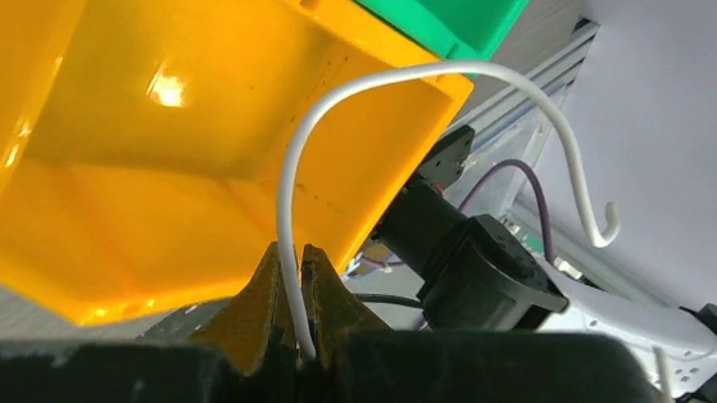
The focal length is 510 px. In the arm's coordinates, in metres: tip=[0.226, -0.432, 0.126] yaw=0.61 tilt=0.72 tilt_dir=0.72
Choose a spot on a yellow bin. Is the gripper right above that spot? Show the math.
Yellow bin: at (136, 55)
Spot straight below the gripper: (130, 93)
Error right in the picture ≈ 0.005 m
Error up in the picture ≈ 0.015 m
Picture right, in the arm's axes = (cos(yaw), sin(yaw)) = (cos(0.61), sin(0.61)) = (0.820, 0.573)
Picture up, in the arm's axes = (-sin(yaw), cos(yaw)) = (-0.573, 0.820)
Move = error right × picture right + error up × picture up = 0.005 × (0.820, 0.573) + 0.015 × (-0.573, 0.820) = (-0.004, 0.015) m
Target = tip + move = (0.226, -0.432) + (-0.004, 0.015) = (0.222, -0.417) m
Length of the move = √((-0.004)² + 0.015²) = 0.016 m
Lined up (within 0.02 m)? 0.016 < 0.02, so yes
